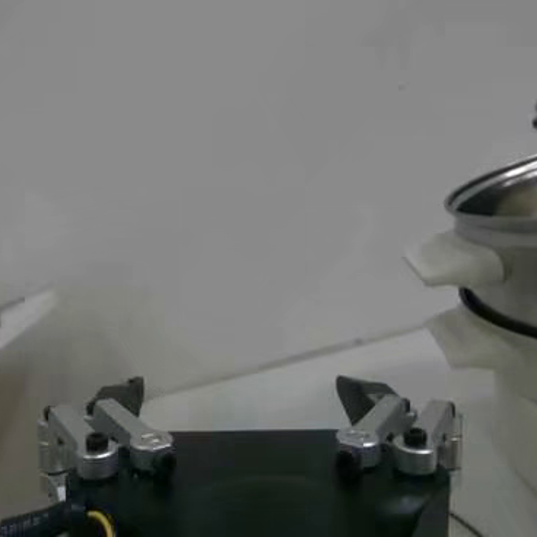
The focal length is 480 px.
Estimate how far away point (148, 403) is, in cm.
73.2
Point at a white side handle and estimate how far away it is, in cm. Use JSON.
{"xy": [450, 261], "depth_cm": 31.0}
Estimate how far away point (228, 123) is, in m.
0.639
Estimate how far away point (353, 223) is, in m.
0.653
